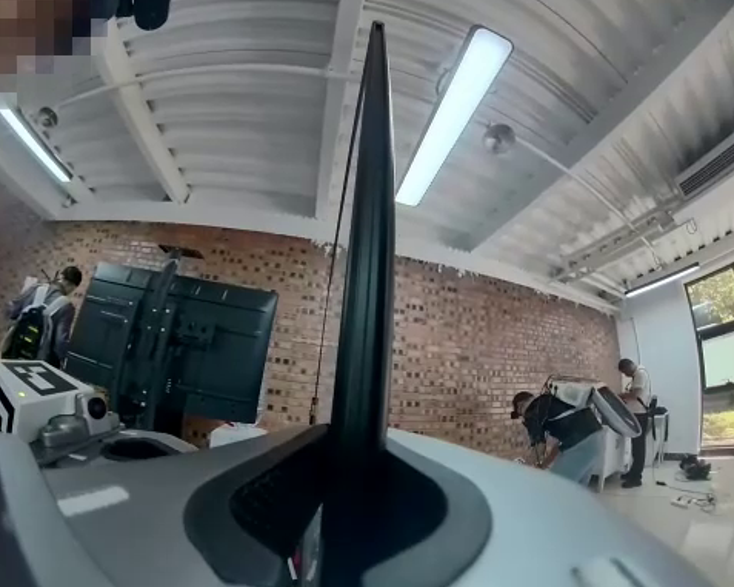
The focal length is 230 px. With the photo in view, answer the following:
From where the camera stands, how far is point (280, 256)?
179.7 cm

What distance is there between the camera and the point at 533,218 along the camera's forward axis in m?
1.937

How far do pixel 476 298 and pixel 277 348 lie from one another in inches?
72.13

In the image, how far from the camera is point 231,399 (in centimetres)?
86.1

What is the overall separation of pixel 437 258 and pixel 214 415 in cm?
211.3

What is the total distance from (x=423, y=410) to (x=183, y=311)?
67.93 inches

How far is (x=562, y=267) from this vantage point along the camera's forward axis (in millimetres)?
2479

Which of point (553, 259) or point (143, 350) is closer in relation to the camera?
point (143, 350)

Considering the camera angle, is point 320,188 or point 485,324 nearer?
point 320,188

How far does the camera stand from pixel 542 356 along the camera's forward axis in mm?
2152

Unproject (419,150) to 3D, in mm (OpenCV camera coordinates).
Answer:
(280, -758, 1132)

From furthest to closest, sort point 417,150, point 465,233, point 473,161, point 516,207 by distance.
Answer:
point 465,233
point 516,207
point 473,161
point 417,150

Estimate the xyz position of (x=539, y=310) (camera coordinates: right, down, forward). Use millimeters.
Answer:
(1981, 161, 2350)

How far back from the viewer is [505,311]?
86.52 inches

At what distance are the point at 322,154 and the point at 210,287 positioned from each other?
1.072 m

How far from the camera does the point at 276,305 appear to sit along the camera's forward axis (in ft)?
3.720

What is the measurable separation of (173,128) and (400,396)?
268.4 centimetres

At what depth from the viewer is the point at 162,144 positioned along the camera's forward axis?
1.283 meters

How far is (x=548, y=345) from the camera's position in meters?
2.225

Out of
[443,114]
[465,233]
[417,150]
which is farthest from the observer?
[465,233]

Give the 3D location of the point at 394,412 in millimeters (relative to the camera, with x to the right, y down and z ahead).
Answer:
(217, 884, 1604)

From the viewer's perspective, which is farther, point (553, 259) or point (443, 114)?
point (553, 259)

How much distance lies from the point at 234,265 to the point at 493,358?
7.829ft
